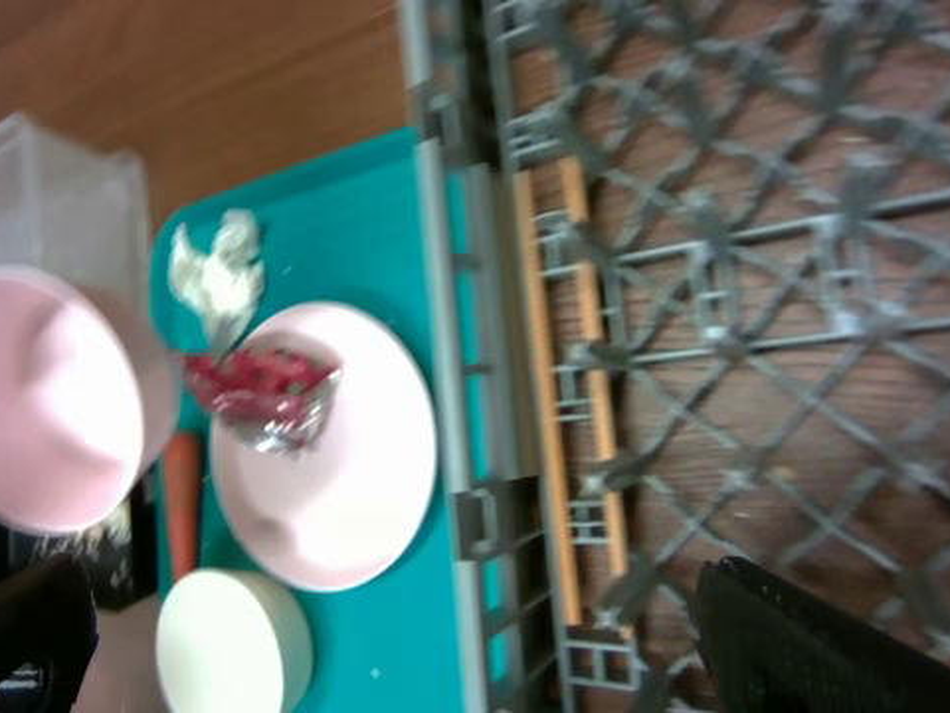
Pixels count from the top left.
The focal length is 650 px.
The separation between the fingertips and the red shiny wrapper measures 35cm.
